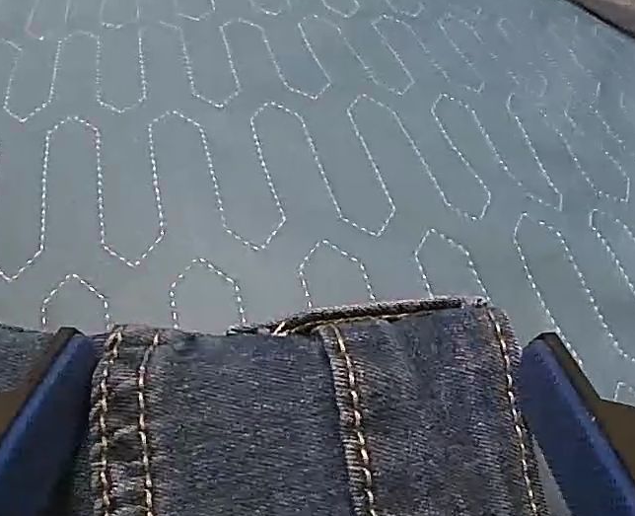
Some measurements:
Say which is more distant from the camera: the surface at (571,185) or the surface at (373,372).
A. the surface at (373,372)
B. the surface at (571,185)
B.
Check whether the surface at (302,290) lies at a greater depth than the surface at (442,28).
A. Yes
B. No
B.
Which is the far one, the surface at (128,245) or the surface at (328,34)?
A. the surface at (328,34)
B. the surface at (128,245)
A.
